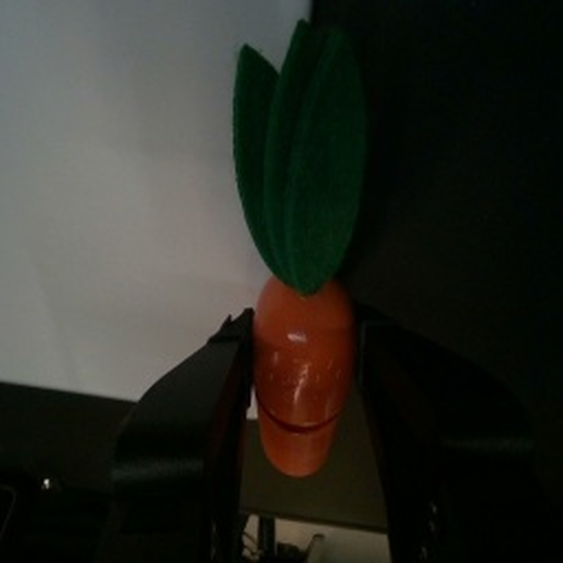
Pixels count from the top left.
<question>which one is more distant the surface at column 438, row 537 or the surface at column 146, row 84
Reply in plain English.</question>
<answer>The surface at column 146, row 84, I'd say.</answer>
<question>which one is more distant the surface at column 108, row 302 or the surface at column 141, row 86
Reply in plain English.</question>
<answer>The surface at column 108, row 302, I'd say.</answer>
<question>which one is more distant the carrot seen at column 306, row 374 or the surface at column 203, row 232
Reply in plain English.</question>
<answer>The surface at column 203, row 232, I'd say.</answer>
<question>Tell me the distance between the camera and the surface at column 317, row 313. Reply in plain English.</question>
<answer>About 0.104 metres from the camera.</answer>
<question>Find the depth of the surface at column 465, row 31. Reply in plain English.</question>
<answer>I'd estimate 0.095 metres.</answer>
